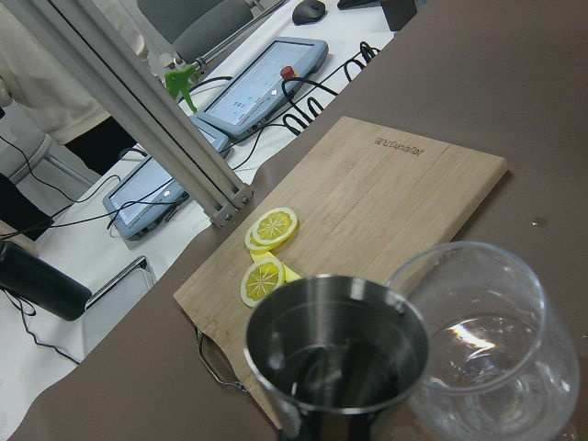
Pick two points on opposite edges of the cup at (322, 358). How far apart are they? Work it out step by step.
Physical span ≈ 6.5 cm
Endpoints: (246, 358), (425, 358)
Span in the image = 425 - 246 = 179 px
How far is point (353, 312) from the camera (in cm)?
18.5
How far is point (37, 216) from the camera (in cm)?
139.2
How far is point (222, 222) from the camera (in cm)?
57.9
